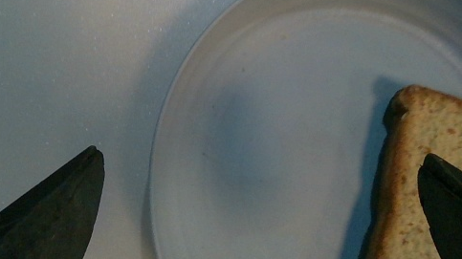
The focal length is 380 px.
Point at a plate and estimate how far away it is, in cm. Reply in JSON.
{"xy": [253, 97], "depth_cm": 18.2}
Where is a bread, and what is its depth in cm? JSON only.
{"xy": [454, 134], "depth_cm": 17.0}
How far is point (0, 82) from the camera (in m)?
0.173
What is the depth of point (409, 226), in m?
0.161
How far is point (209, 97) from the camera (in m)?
0.176
